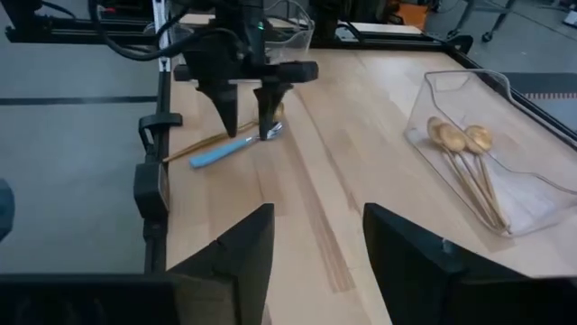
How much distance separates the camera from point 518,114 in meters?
0.61

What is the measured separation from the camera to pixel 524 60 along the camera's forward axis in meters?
3.16

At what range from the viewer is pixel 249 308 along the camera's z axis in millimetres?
69

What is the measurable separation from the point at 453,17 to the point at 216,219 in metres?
4.31

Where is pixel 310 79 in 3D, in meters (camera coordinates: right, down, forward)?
(0.023, -0.095, 0.335)

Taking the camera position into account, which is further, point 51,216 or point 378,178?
point 51,216

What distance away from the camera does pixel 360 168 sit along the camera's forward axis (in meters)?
0.43

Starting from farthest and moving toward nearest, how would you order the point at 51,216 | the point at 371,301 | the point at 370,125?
the point at 51,216 → the point at 370,125 → the point at 371,301

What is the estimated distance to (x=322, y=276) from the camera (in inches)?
12.09

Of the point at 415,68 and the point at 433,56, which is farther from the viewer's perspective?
the point at 433,56

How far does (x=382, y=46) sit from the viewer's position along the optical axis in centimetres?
75.0

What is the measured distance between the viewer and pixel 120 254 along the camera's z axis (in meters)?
1.14

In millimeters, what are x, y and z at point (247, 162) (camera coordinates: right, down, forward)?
(-60, 0, 407)

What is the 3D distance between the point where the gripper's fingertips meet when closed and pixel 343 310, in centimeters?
22.1

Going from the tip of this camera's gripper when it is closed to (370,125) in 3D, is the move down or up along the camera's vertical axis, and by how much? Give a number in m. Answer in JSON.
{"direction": "up", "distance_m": 0.085}

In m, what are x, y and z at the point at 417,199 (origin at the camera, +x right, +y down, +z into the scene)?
(0.177, 0.051, 0.403)

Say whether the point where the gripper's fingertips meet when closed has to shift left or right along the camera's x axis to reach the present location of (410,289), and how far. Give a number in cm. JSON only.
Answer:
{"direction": "right", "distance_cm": 2.0}

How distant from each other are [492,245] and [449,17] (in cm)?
413.0

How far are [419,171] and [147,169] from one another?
375 millimetres

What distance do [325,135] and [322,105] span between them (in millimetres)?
86

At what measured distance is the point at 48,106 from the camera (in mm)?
1657

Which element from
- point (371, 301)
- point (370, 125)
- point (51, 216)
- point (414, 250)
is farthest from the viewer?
point (51, 216)

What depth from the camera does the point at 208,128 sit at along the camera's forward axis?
1.463 feet

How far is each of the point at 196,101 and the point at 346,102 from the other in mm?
273

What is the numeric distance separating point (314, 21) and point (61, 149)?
1.47m

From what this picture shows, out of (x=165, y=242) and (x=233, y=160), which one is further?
(x=233, y=160)

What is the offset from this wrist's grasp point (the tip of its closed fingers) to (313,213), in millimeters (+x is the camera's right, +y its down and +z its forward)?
(18, 44, 253)
